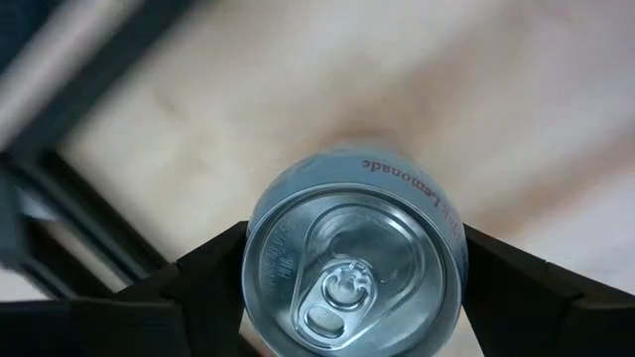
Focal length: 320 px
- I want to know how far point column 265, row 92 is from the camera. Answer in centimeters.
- 18.4 cm from the camera.
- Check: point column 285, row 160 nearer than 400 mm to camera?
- Yes
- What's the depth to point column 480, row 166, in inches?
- 7.4 in.
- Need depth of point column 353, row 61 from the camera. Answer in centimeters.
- The depth is 17.6 cm.
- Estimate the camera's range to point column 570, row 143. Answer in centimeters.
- Close to 18.0 cm.
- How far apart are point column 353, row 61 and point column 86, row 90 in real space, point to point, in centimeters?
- My estimate is 14.8 cm.
